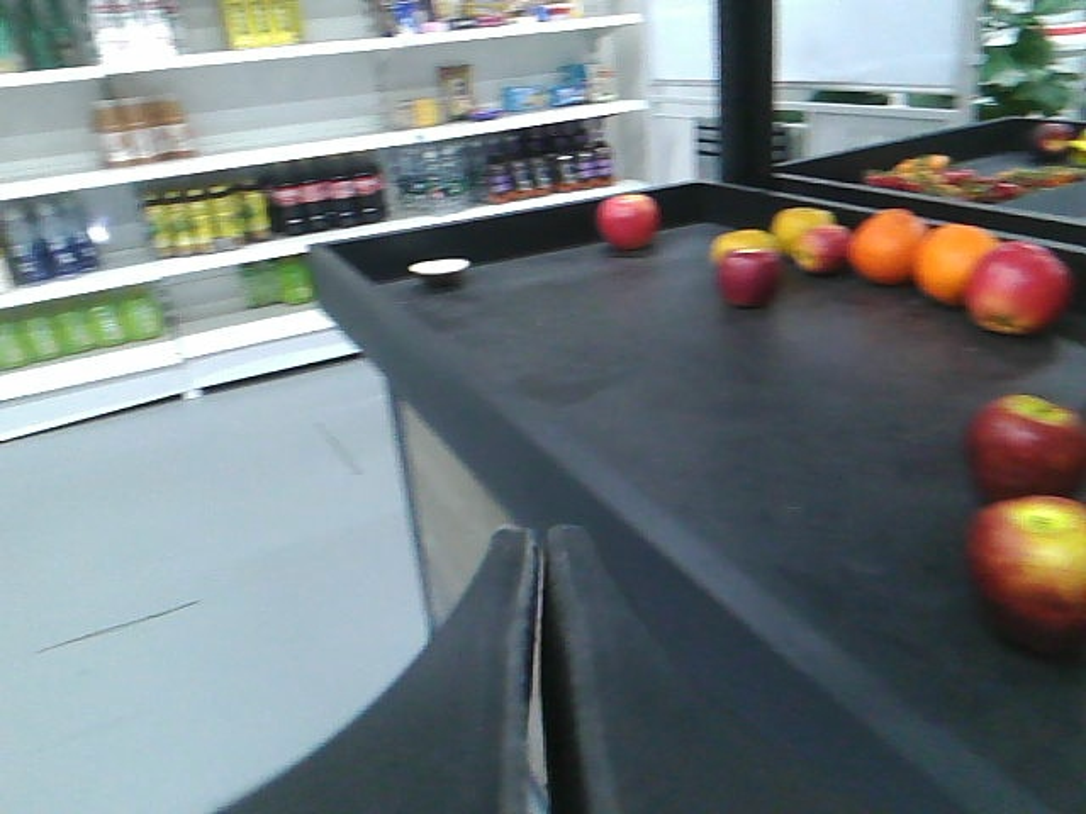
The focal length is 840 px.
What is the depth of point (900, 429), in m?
0.739
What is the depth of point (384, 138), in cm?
295.1
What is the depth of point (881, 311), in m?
1.027
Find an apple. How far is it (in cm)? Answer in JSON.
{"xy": [1020, 289], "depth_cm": 88.3}
